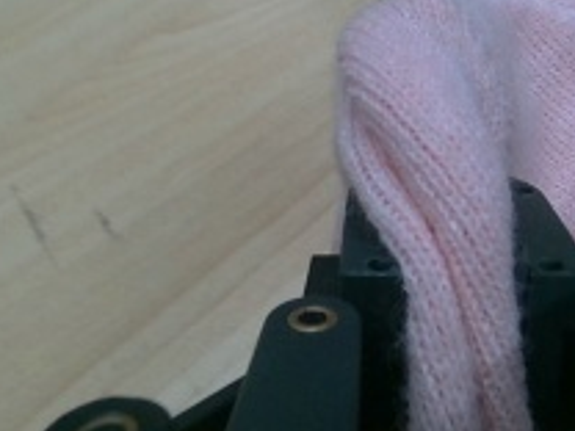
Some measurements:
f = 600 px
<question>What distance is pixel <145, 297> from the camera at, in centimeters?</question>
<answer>Roughly 21.2 centimeters.</answer>
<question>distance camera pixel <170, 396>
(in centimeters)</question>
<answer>It's about 19.5 centimeters away.</answer>
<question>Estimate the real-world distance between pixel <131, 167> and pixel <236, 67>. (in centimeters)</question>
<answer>Somewhere around 5.7 centimeters.</answer>
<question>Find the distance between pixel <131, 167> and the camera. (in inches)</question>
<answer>That's 9.3 inches.</answer>
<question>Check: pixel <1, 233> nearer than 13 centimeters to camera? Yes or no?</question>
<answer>No.</answer>
